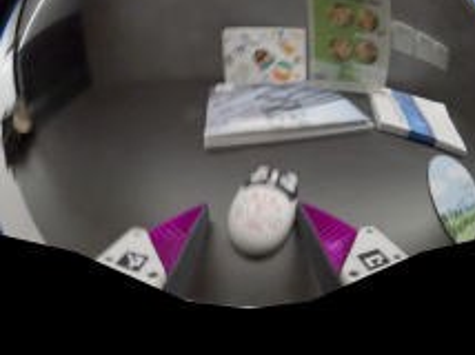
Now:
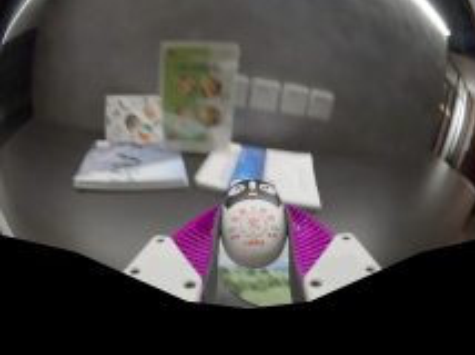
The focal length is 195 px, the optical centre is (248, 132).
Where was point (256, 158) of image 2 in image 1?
[409, 103]
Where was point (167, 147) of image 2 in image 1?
[317, 88]
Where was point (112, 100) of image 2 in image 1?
[233, 35]
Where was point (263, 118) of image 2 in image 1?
[402, 62]
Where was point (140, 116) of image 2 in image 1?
[275, 52]
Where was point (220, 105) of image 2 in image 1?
[378, 41]
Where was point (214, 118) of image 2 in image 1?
[372, 55]
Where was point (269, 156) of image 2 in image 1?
[417, 102]
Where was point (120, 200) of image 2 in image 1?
[301, 155]
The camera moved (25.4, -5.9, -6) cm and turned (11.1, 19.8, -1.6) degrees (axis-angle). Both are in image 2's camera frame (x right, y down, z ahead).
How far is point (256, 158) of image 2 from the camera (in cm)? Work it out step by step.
In image 1: (409, 103)
Lens distortion: too large to triangulate
Depth ≈ 56.4 cm
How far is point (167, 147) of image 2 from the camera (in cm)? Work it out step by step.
In image 1: (317, 88)
Lens distortion: too large to triangulate
Depth ≈ 55.8 cm
